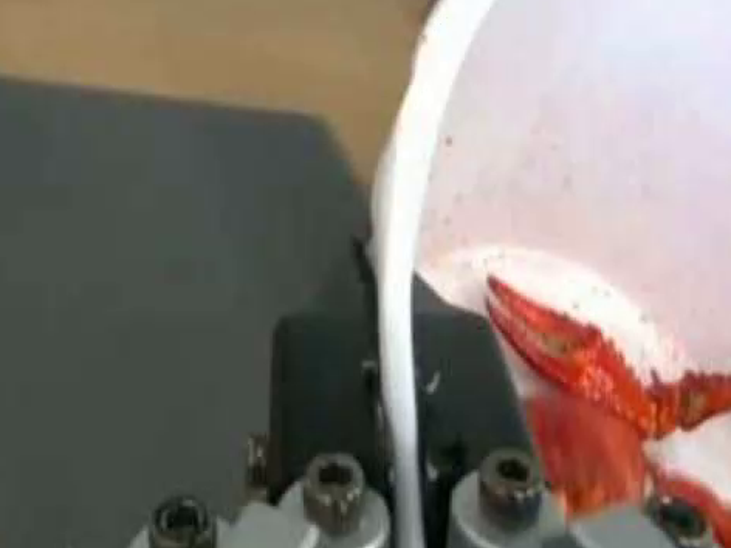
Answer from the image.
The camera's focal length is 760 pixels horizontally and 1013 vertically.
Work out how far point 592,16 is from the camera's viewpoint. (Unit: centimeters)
19.5 cm.
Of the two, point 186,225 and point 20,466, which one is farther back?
Point 186,225.
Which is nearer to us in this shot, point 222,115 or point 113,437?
Point 113,437.
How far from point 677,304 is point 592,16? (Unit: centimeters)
8.4 cm.
